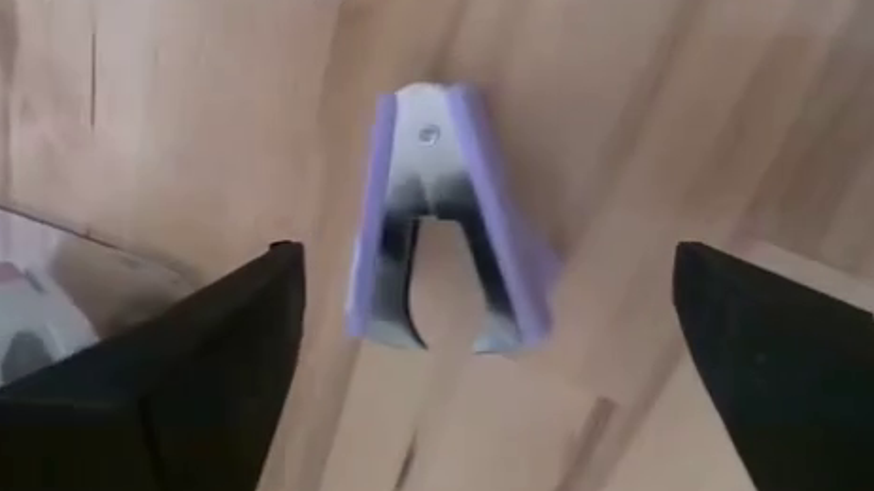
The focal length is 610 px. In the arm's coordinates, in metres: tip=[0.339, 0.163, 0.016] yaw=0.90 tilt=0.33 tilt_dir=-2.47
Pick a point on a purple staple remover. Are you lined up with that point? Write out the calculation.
Purple staple remover: at (433, 180)
Spot straight below the gripper: (510, 252)
Gap right in the picture ≈ -0.016 m
Gap up in the picture ≈ 0.013 m
Picture right, in the arm's axes = (cos(yaw), sin(yaw)) = (cos(0.90), sin(0.90)) = (0.622, 0.783)
Picture up, in the arm's axes = (-sin(yaw), cos(yaw)) = (-0.783, 0.622)
Move = gap right × picture right + gap up × picture up = -0.016 × (0.622, 0.783) + 0.013 × (-0.783, 0.622) = (-0.020, -0.004) m
Goal = tip + move = (0.339, 0.163) + (-0.020, -0.004) = (0.319, 0.159) m
Length of the move = √((-0.020)² + (-0.004)²) = 0.02040 m
Lined up (within 0.02 m)? 0.02040 ≥ 0.02, so no
